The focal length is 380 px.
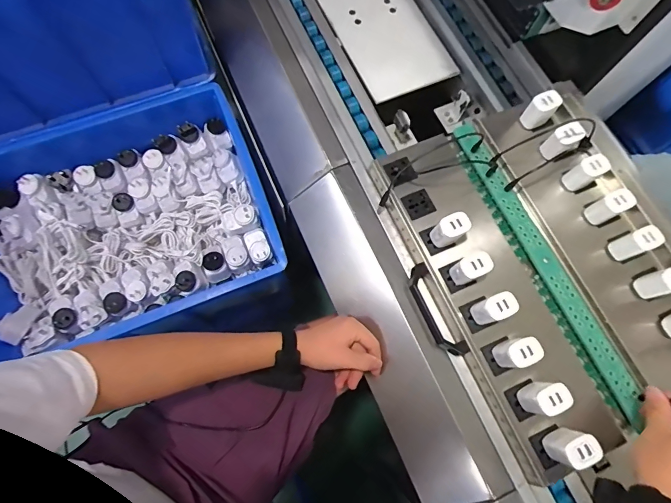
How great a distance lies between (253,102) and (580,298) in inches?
24.54

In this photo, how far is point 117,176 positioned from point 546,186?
31.76 inches

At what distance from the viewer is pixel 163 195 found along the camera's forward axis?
736 millimetres

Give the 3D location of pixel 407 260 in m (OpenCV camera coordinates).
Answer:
(0.107, 0.014, 0.563)

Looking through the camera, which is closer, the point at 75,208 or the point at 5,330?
the point at 5,330

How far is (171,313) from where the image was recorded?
0.59m

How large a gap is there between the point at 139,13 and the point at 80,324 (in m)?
0.57

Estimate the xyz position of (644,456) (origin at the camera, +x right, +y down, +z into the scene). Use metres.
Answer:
(0.337, 0.223, 0.421)

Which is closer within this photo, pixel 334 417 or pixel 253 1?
pixel 253 1

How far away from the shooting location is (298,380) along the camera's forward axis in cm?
55.7

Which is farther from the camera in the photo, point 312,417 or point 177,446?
point 312,417

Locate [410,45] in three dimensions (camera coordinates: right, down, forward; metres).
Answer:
(0.143, -0.398, 0.729)

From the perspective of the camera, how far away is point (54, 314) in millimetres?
647

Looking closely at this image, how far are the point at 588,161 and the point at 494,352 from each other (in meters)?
0.31

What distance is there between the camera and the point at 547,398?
1.473ft

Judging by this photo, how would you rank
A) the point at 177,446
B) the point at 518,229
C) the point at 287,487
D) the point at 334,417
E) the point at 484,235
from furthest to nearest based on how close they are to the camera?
the point at 334,417 → the point at 287,487 → the point at 484,235 → the point at 518,229 → the point at 177,446

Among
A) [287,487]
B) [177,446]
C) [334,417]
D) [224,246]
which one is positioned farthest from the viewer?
[334,417]

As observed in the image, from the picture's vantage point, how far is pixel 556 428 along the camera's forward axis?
0.48 meters

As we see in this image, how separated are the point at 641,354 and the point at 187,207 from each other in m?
0.79

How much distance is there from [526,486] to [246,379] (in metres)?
0.39

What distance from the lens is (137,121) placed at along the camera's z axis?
729 mm

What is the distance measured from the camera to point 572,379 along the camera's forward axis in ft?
1.74

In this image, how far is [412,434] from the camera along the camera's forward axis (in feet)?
2.31
